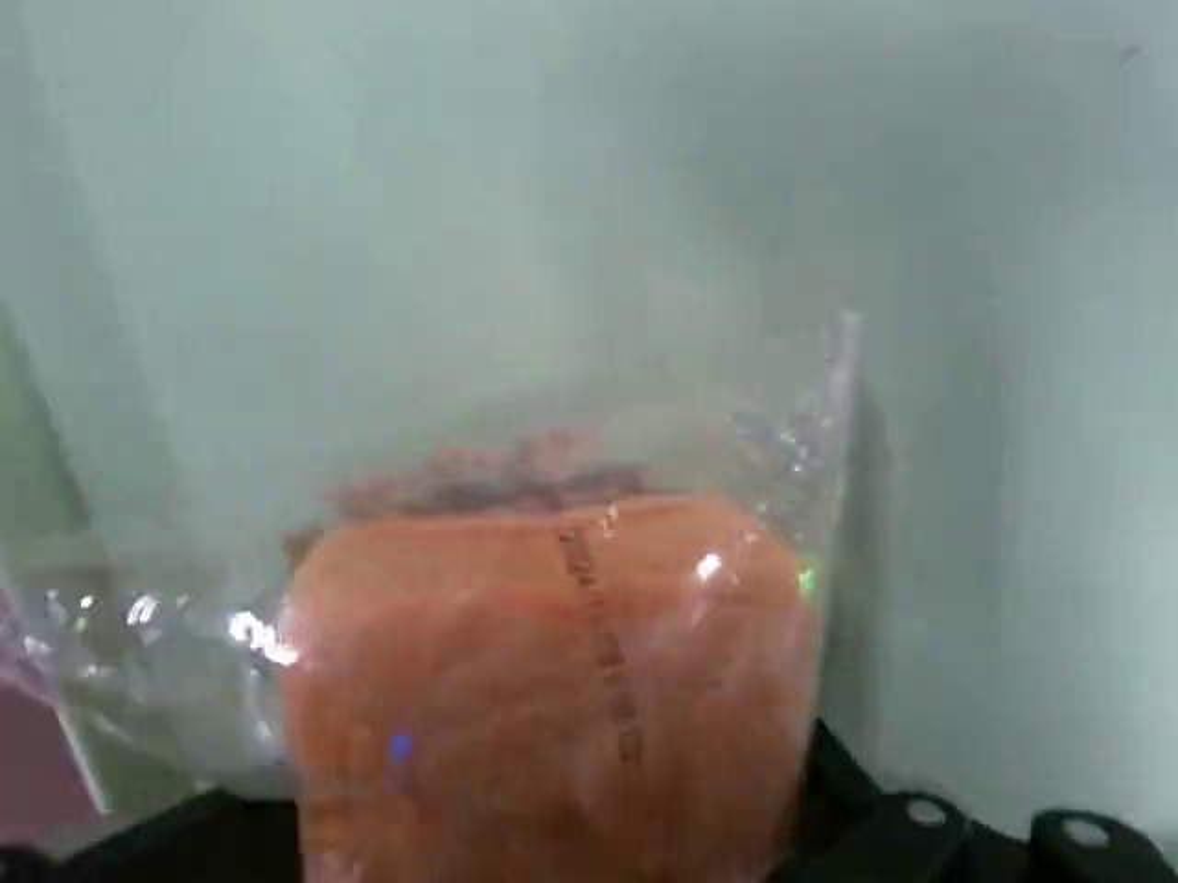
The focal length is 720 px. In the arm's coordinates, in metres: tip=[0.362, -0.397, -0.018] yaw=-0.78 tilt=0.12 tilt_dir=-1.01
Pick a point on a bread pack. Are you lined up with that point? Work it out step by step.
Bread pack: pixel (553, 681)
Going straight down, the gripper lands at: (554, 683)
Gap right in the image ≈ -0.002 m
Gap up in the image ≈ 0.026 m
Image right, in the arm's axes = (cos(yaw), sin(yaw)) = (cos(-0.78), sin(-0.78)) = (0.711, -0.703)
Image up, in the arm's axes = (-sin(yaw), cos(yaw)) = (0.703, 0.711)
Move = gap right × image right + gap up × image up = -0.002 × (0.711, -0.703) + 0.026 × (0.703, 0.711) = (0.017, 0.020) m
Goal = tip + move = (0.362, -0.397) + (0.017, 0.020) = (0.379, -0.377) m
Length of the move = √(0.017² + 0.020²) = 0.026 m
Lined up (within 0.02 m)? 0.026 ≥ 0.02, so no
